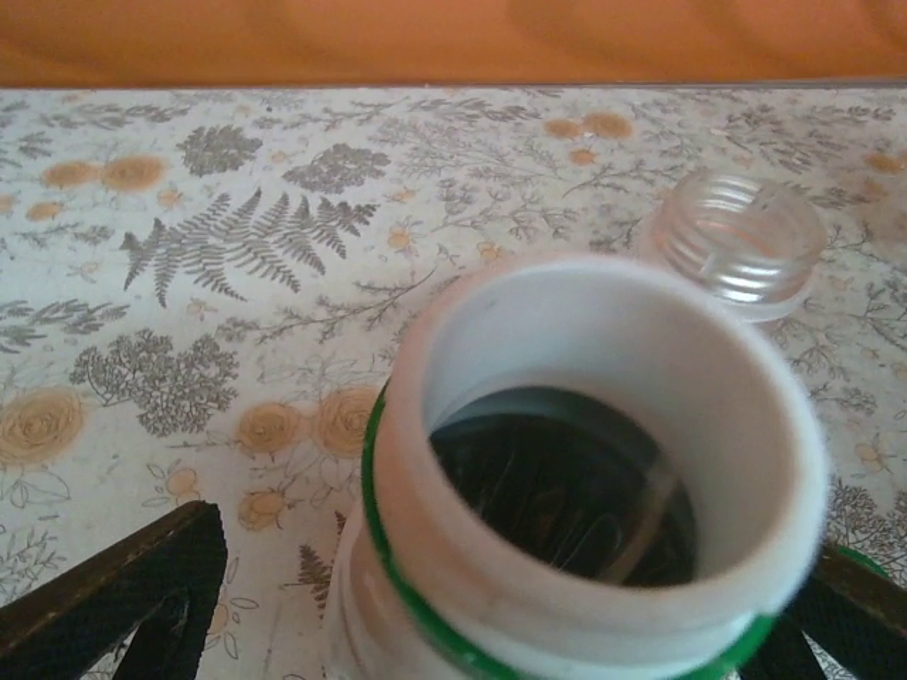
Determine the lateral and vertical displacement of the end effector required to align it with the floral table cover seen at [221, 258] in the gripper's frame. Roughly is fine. Go 14 cm left and 3 cm down.
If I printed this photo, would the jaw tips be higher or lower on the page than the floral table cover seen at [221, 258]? The jaw tips are lower in the photo.
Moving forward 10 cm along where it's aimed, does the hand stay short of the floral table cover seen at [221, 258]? yes
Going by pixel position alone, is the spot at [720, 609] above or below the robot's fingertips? In the image, the spot at [720, 609] is below the robot's fingertips.
